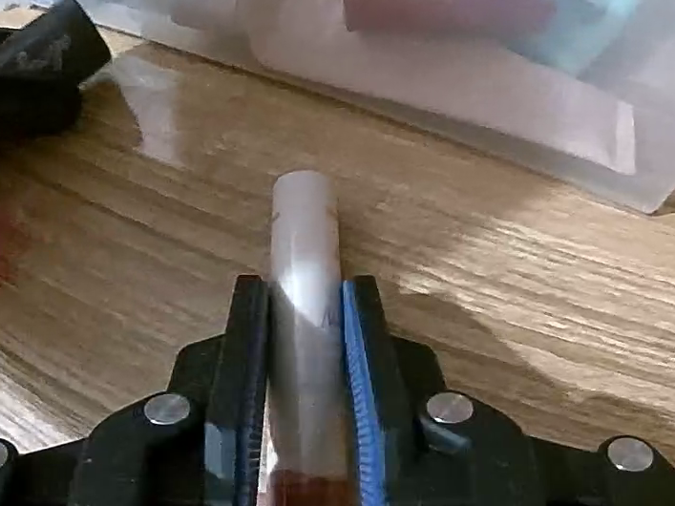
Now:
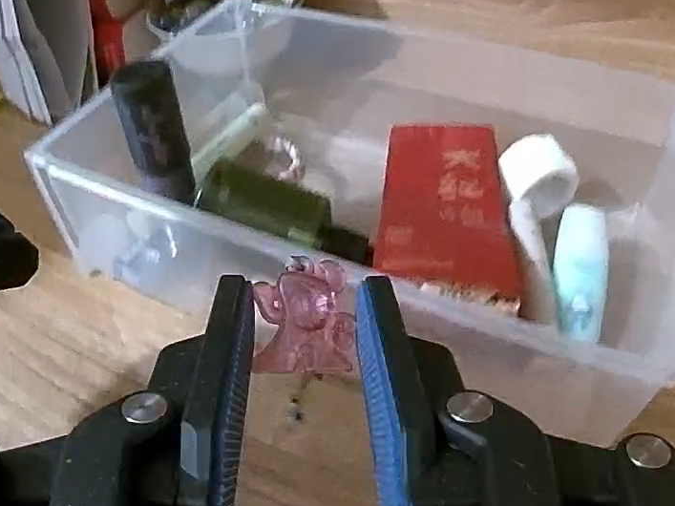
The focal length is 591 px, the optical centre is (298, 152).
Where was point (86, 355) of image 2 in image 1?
out of view
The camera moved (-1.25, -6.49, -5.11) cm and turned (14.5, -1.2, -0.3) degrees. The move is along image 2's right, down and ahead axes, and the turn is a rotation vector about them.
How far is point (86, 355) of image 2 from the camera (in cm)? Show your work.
Same point in image 1: out of view, so can't triangulate
Depth by eye ≈ 24.3 cm
